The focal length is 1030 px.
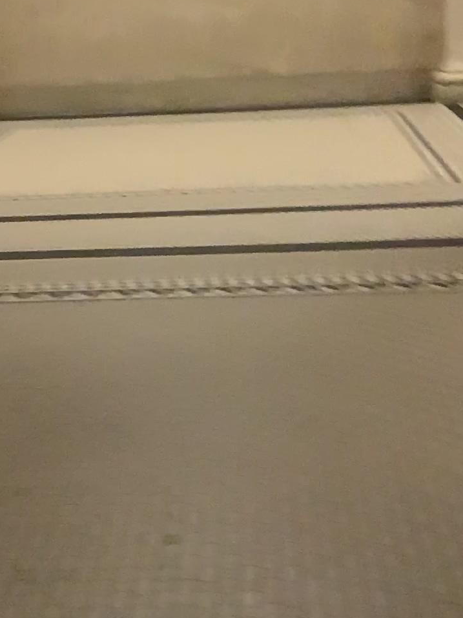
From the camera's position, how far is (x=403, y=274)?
12.5 feet

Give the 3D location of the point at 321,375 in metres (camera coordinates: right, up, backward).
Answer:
(0.25, -0.18, -2.94)

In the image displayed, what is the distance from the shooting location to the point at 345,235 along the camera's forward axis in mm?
4326

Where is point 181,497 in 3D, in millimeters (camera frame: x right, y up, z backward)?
(-111, -405, -2314)

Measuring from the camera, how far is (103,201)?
4777mm

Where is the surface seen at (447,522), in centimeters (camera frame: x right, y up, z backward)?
(44, -43, -219)

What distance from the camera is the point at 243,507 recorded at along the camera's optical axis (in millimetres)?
2265

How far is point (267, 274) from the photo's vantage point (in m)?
3.86

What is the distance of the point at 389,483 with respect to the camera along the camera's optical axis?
2349mm

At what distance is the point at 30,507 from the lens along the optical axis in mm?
2285

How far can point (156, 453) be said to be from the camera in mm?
2512

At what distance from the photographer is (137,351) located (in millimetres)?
3148
